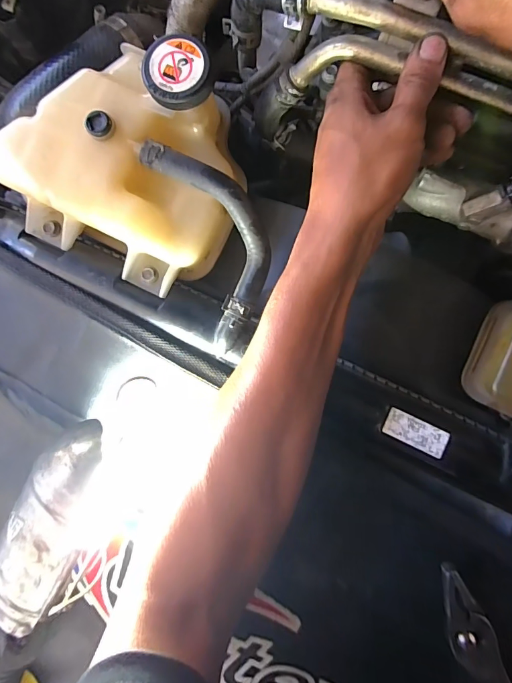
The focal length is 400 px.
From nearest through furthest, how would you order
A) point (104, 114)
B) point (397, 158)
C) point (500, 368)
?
point (397, 158) < point (104, 114) < point (500, 368)

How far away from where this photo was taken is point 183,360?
31.8cm

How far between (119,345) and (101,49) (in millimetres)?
278

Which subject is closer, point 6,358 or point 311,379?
point 311,379

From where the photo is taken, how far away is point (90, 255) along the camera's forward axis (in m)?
0.32

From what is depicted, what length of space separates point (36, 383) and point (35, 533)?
4.57 inches

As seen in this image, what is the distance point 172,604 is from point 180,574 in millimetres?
16

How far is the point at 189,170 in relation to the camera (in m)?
0.27

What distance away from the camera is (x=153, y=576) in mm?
261

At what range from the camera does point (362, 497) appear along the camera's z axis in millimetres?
324

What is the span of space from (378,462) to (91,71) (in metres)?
0.36

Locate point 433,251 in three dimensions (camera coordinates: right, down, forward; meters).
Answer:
(0.231, -0.122, 0.504)

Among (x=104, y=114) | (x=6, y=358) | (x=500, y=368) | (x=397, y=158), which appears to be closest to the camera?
(x=397, y=158)

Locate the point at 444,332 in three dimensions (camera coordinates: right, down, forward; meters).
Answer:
(0.156, -0.011, 0.332)

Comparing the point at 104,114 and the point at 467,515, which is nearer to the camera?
the point at 104,114

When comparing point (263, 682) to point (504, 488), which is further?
point (263, 682)

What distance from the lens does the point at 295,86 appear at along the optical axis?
10.97 inches

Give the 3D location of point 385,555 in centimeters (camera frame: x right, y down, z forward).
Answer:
(9.7, 15.5, 33.0)

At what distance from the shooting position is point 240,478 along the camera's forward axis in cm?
25.7

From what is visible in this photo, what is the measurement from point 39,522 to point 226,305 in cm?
17.8

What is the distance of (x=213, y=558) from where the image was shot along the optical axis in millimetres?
262

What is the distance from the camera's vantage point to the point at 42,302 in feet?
1.05

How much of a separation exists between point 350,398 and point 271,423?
0.08 m
